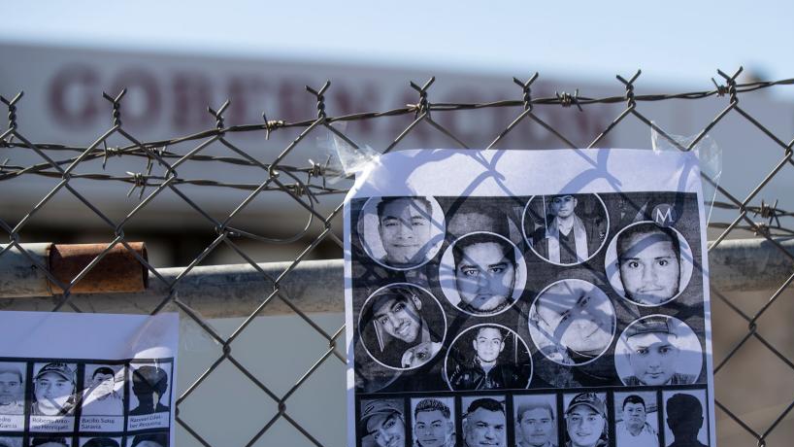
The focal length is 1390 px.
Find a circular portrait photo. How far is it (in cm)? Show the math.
Location: (402, 326)
Opposite edges: (359, 319), (446, 333)
Size in the image = sqrt((446 - 359)**2 + (333 - 319)**2) = 88 px
Real size ~ 6.8 cm
Distance from the camera = focal length * real size / size in the image = 1390 * 6.8 / 88 = 107.4 cm
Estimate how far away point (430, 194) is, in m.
1.097
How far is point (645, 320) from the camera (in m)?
1.094
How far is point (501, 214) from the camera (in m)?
1.098
